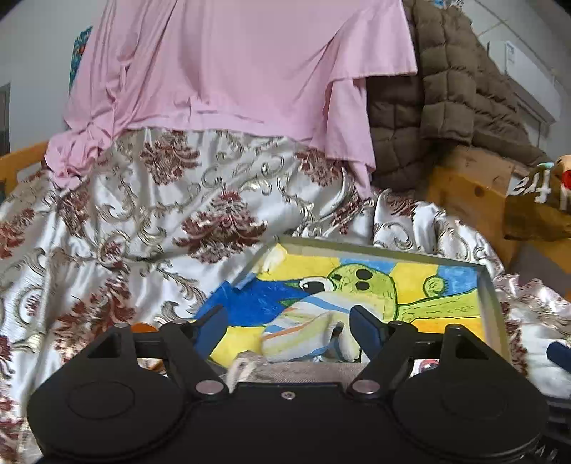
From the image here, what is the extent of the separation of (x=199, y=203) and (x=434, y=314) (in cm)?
43.3

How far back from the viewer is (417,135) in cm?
57.8

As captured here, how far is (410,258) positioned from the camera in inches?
14.81

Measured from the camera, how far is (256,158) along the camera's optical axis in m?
0.547

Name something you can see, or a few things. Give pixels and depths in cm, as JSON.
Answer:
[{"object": "brown quilted jacket", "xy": [446, 89], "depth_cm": 46.0}, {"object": "patterned bedspread", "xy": [107, 232], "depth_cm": 38.3}, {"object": "shallow box", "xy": [487, 285], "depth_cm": 29.8}, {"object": "pink garment", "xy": [232, 71], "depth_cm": 74.9}]

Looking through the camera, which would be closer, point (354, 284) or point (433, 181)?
point (354, 284)

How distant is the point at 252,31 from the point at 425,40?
581 mm

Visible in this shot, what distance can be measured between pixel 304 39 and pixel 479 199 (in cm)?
79.1

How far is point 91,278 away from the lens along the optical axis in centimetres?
33.9

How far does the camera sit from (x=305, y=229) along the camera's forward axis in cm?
50.7

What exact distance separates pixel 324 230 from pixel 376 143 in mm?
302

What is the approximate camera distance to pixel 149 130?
0.585 metres

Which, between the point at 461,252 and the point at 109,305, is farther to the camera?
the point at 461,252

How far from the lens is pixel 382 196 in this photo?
2.031 feet

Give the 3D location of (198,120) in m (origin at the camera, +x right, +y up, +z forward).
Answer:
(-0.236, 0.329, 0.615)

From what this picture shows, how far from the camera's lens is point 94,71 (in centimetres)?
64.0

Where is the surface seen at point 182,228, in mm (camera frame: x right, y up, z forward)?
(-180, 30, 429)

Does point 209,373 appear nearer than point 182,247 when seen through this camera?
Yes
